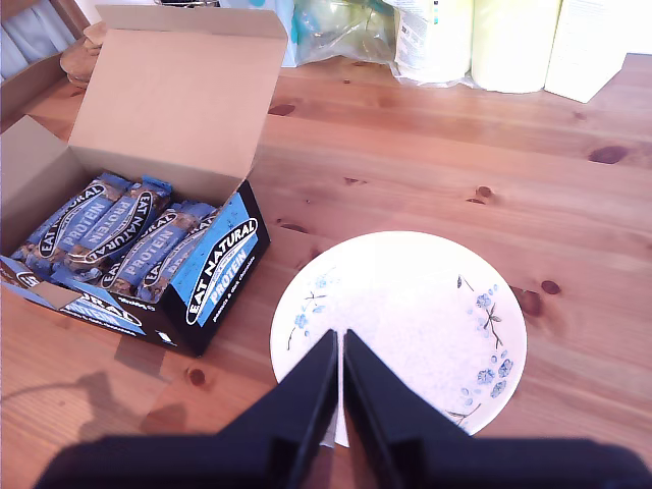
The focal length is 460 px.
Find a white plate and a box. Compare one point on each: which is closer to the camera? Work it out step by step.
White plate: pixel (418, 294), depth ~ 40.4 cm
Box: pixel (175, 106), depth ~ 46.1 cm
Compare the depths: 40.4 < 46.1
Answer: white plate
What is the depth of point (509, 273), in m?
0.415
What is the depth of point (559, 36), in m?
0.532
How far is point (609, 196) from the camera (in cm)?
45.7
